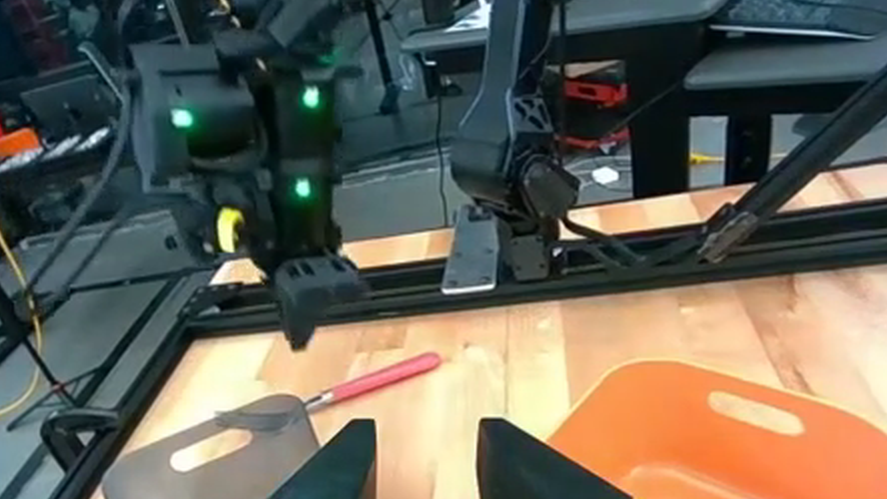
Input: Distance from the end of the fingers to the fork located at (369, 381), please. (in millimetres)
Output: 440 millimeters.
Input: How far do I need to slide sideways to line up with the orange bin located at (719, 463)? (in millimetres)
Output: Right: 195 millimeters.
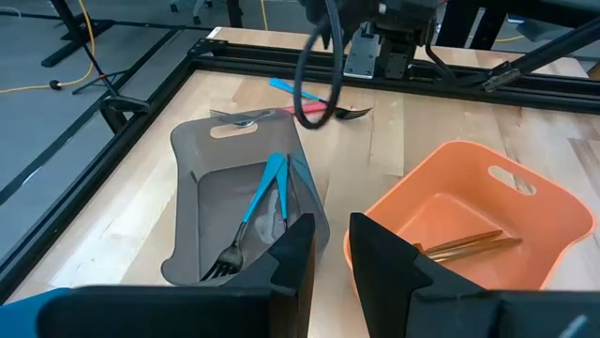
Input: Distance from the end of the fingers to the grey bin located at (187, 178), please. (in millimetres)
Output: 317 millimeters.
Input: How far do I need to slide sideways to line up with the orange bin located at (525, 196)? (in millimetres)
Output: Right: 213 millimeters.
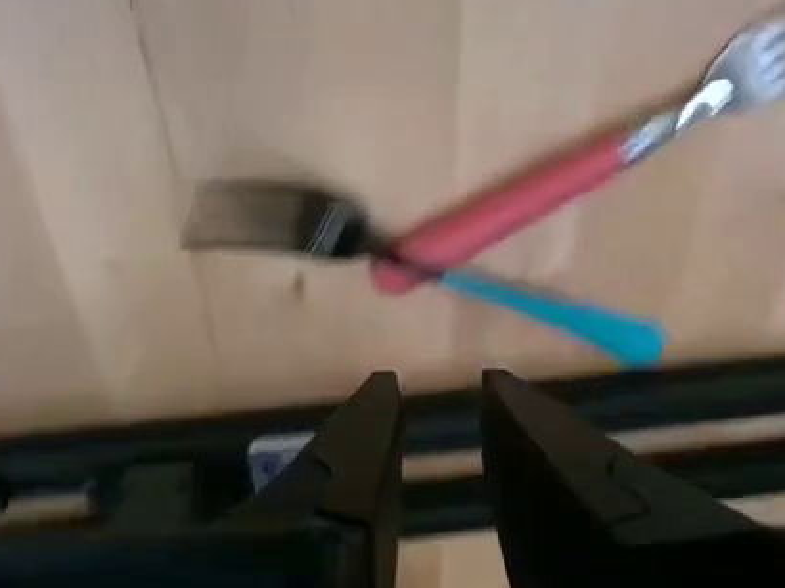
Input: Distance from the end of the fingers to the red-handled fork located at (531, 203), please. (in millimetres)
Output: 130 millimeters.
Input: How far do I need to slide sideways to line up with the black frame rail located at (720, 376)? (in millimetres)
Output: Right: 141 millimeters.
